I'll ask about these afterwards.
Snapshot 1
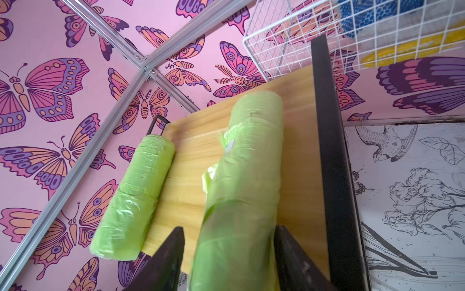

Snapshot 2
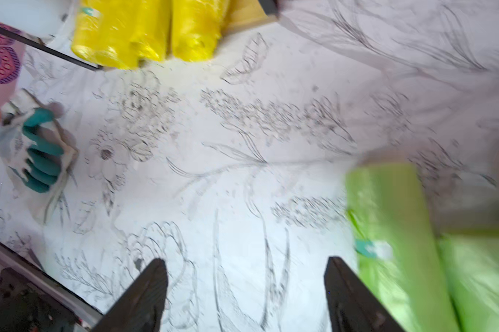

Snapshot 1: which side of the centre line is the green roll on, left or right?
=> left
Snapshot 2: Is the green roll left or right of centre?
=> right
